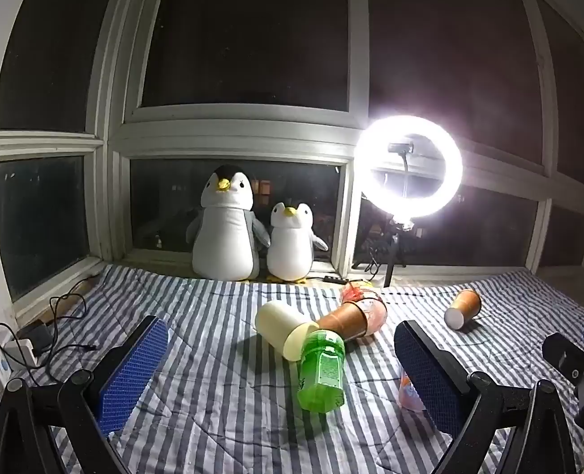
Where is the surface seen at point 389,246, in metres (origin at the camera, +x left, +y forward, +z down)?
(-0.272, 0.736, 0.027)

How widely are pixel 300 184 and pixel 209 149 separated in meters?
0.27

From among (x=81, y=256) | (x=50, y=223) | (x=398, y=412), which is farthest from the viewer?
(x=81, y=256)

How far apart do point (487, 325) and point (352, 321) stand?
37.9 cm

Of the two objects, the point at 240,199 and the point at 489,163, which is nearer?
the point at 240,199

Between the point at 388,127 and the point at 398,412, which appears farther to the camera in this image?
the point at 388,127

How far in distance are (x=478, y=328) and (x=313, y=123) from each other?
65.6 cm

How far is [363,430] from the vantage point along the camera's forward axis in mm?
284

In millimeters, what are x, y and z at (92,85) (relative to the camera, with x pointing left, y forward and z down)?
(584, 560, -449)

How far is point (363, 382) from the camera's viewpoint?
37.5 cm

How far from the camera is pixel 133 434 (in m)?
0.23

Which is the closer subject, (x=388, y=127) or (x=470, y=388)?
(x=470, y=388)

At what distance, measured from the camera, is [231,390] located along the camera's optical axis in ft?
1.12

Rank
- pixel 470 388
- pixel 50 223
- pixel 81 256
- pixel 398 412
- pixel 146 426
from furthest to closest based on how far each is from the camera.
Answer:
pixel 81 256 → pixel 50 223 → pixel 398 412 → pixel 146 426 → pixel 470 388

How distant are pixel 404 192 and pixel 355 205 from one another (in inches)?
5.79

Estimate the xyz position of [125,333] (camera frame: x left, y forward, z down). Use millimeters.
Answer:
(306, 421, 179)

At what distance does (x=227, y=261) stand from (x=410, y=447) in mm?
563

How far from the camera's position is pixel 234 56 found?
0.64 metres

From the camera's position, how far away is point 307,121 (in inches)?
26.94

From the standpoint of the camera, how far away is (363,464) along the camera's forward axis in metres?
0.23

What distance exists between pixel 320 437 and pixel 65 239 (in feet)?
2.56

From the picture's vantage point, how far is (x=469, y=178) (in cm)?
75.1

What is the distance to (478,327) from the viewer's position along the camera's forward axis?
510 mm
